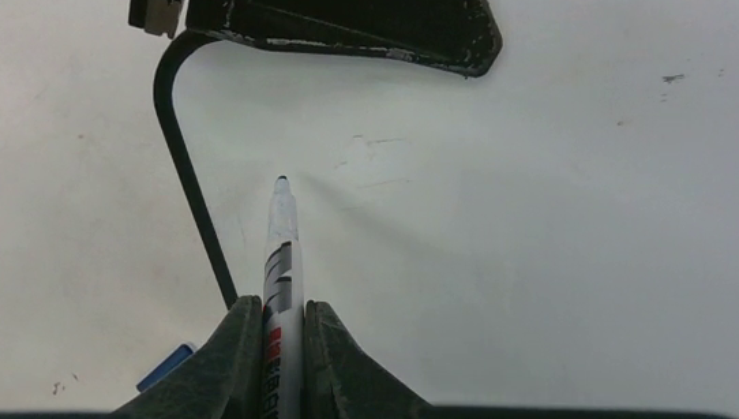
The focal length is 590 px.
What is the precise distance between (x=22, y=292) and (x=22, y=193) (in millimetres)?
71

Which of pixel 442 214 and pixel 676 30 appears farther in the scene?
pixel 442 214

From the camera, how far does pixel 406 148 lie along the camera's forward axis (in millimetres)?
200

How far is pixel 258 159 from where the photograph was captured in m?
0.195

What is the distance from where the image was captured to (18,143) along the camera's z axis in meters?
0.401

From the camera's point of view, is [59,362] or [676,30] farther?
[59,362]

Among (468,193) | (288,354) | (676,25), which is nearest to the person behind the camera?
(288,354)

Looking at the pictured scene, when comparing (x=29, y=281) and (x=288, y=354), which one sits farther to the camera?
(x=29, y=281)

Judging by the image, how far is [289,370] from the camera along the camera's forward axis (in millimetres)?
112

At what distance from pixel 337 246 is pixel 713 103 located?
0.129 m

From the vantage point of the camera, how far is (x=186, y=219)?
1.273 feet

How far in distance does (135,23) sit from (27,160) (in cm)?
33.9

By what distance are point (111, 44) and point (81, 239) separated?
0.463 ft

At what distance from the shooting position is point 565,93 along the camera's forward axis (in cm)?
19.3

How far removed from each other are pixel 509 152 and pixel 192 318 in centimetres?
25.3

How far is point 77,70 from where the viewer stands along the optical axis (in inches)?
16.02

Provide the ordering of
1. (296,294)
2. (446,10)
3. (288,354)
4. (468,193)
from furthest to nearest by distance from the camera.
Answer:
(468,193) > (446,10) > (296,294) > (288,354)

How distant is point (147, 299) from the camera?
1.251ft

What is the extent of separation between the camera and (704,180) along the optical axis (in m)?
0.221

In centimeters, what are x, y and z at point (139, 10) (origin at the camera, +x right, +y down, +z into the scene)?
(-4.8, -4.2, 12.2)

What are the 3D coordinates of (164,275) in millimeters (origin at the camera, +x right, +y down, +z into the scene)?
(-138, 44, 383)

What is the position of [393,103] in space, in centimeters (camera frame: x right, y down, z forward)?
(0.7, -3.3, 19.1)

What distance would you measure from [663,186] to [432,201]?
81 mm
